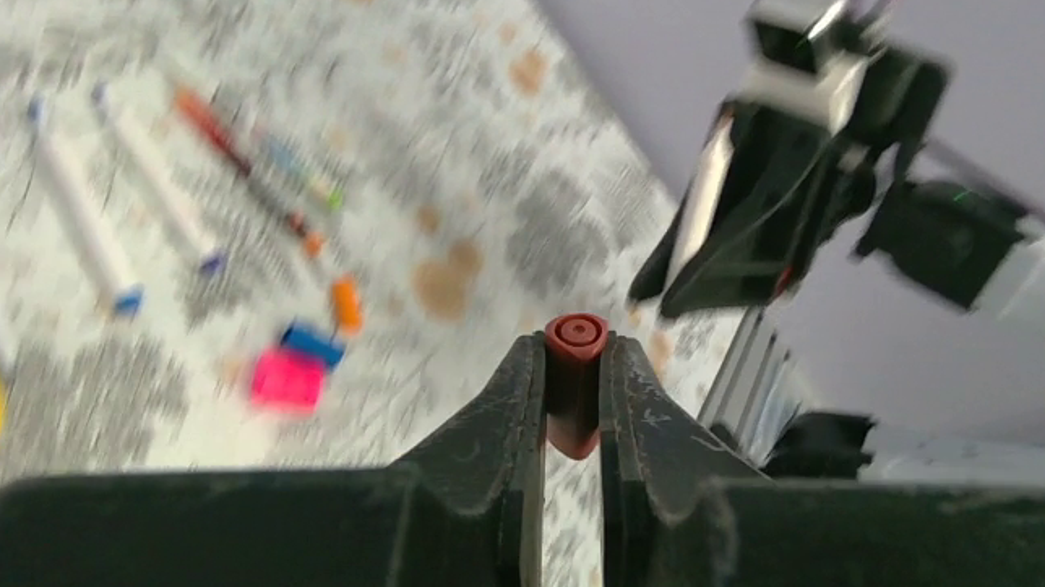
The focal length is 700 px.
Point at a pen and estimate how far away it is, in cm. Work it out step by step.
Location: (90, 229)
Opposite edges: (29, 108), (132, 314)
Span in pixels = sqrt((132 - 29)**2 + (314 - 108)**2) = 230 px
Physical span ~ 11.3 cm
Distance = focal length * physical span / span in pixels = 700 * 11.3 / 230 = 34.4 cm
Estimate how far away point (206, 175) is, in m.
0.386
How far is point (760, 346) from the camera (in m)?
0.796
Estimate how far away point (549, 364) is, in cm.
12.0
